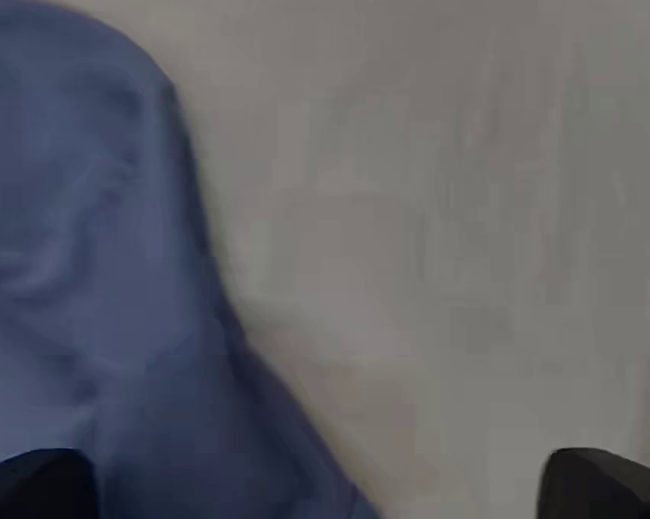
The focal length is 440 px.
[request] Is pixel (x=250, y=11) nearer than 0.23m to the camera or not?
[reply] Yep.
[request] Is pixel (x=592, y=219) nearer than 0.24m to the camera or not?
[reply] Yep.
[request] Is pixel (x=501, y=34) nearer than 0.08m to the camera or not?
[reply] Nope.
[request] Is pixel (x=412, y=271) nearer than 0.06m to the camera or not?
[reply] Nope.
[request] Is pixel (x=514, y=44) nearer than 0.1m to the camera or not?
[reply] Nope.
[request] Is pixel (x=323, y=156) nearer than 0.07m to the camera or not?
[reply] Nope.
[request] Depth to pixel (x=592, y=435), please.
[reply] Approximately 0.119m.
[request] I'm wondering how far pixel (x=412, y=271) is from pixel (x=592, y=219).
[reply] Approximately 0.079m.
